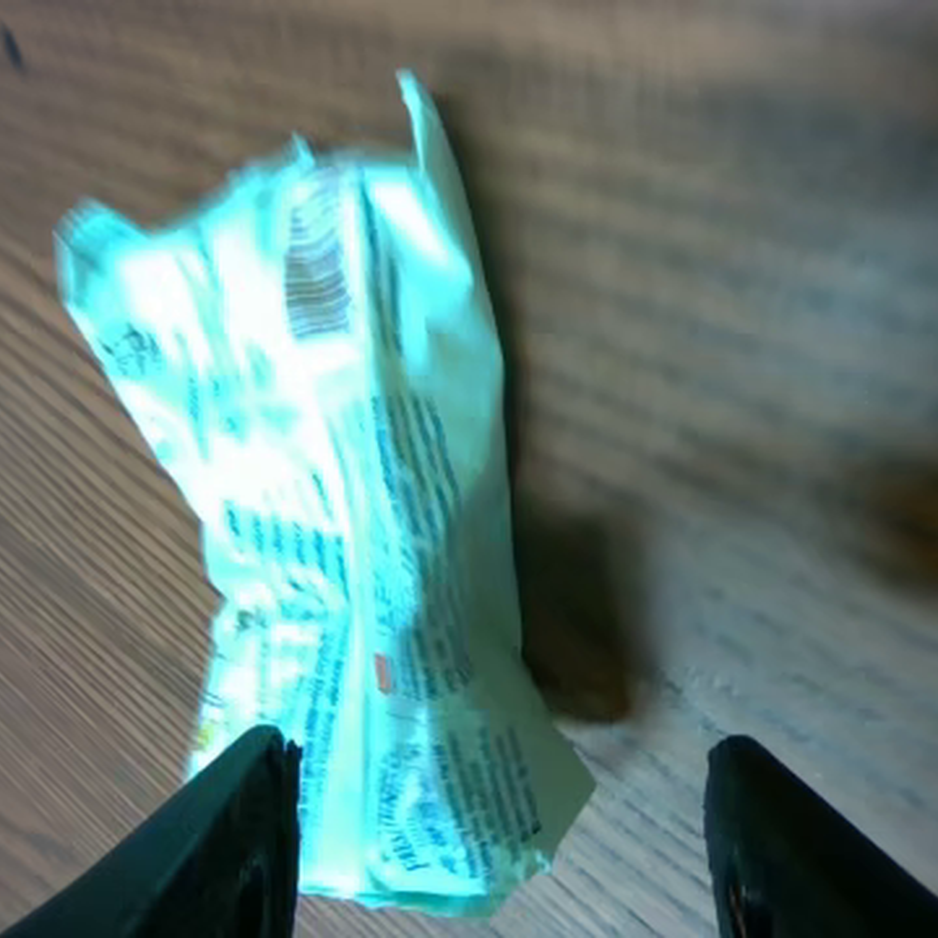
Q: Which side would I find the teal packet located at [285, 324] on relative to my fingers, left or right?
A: Going by the photo, left.
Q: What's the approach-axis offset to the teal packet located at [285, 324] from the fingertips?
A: The teal packet located at [285, 324]: 1.7 in.
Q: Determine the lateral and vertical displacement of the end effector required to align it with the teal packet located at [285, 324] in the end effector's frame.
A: Move 1.3 in to the left and 1.6 in up.
